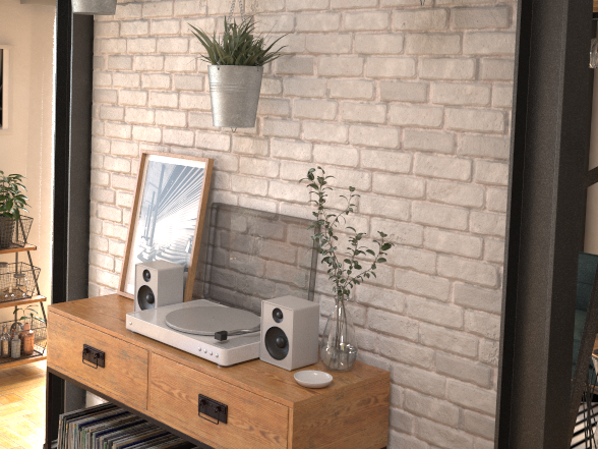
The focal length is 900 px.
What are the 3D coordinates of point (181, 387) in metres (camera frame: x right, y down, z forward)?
(-0.37, 0.50, 2.83)

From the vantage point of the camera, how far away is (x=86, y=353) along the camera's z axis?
3177 millimetres

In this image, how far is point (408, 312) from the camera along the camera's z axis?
9.14ft

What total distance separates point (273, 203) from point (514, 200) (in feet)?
3.17

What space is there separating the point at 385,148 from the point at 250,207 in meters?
0.64

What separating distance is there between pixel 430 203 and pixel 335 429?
705 millimetres

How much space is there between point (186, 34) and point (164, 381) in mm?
1307

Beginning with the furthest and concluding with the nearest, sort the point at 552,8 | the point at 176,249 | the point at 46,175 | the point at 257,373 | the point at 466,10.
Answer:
the point at 46,175 → the point at 176,249 → the point at 257,373 → the point at 466,10 → the point at 552,8

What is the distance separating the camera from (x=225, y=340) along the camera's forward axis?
2835mm

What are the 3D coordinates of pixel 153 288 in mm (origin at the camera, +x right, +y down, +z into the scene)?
(-518, 227, 3198)

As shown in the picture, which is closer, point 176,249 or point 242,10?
point 242,10

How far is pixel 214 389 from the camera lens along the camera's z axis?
2728mm

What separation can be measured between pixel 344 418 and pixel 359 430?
9cm

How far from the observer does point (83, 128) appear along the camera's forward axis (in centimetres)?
384

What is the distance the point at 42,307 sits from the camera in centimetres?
562

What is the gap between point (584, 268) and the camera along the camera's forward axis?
5920 mm

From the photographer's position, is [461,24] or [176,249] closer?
[461,24]

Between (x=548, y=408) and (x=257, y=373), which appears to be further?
(x=257, y=373)

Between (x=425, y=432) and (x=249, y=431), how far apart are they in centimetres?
54

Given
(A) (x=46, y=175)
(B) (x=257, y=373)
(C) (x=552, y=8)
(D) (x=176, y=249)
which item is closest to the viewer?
(C) (x=552, y=8)

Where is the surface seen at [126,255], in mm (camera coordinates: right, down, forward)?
(-680, 121, 3540)

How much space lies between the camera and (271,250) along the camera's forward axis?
3.13 meters

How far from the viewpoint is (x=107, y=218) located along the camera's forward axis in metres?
3.82
